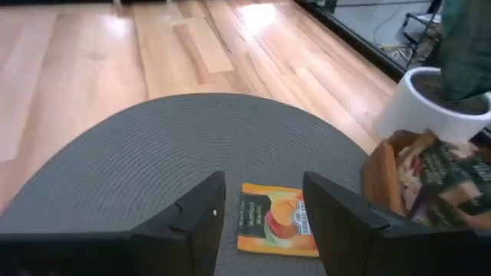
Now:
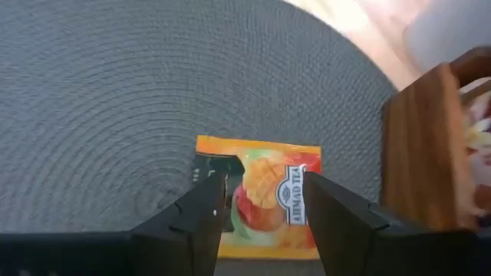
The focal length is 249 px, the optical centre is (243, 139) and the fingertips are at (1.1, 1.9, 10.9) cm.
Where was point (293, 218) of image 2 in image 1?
[303, 231]
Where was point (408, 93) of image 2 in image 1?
[371, 158]
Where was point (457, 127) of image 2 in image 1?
[394, 173]
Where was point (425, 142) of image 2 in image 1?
[380, 184]
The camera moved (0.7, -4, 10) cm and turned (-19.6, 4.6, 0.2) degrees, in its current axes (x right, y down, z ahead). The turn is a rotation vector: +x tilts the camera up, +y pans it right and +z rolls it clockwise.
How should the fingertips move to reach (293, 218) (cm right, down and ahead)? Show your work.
Match in image 1: (303, 231)
Lens distortion: small
Without the rotation = (303, 231) rotated by (19.6, -4.6, -0.2) degrees = (279, 141)
Shift in y = 141 - 218 = -77 px
Pixels from centre = 141 - 139 = 2 px
Depth = (focal length * move down - pixels from centre * move ahead) / shift = (249 * (-4) - 2 * 10) / (-77) = (-996 - 20) / (-77) = -1016 / (-77) = 13.2 cm
Right of the camera = (x - centre x) * depth / focal length = (293 - 243) * 13.2 / 249 = 2.7 cm
Down from the camera = (y - centre y) * depth / focal length = (218 - 139) * 13.2 / 249 = 4.2 cm
Offset = (right, down, depth) - fingertips = (2.7, 4.2, 13.2) - (1.1, 1.9, 10.9) = (1.6, 2.3, 2.3) cm
Between the fingers? no
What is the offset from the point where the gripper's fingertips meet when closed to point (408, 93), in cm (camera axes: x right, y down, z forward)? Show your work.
Match in image 1: (371, 158)
Lens distortion: small
Without the rotation = (371, 158) rotated by (19.6, -4.6, -0.2) degrees = (350, 72)
Shift in x = 350 - 408 = -58 px
Pixels from centre = 350 - 243 = 107 px
Depth = (focal length * move right - pixels from centre * move ahead) / shift = (249 * 0.7 - 107 * 10) / (-58) = (174.3 - 1070) / (-58) = -895.7 / (-58) = 15.4 cm
Right of the camera = (x - centre x) * depth / focal length = (408 - 243) * 15.4 / 249 = 10.2 cm
Down from the camera = (y - centre y) * depth / focal length = (93 - 139) * 15.4 / 249 = -2.8 cm
Offset = (right, down, depth) - fingertips = (10.2, -2.8, 15.4) - (1.1, 1.9, 10.9) = (9.1, -4.7, 4.5) cm
Between the fingers? no
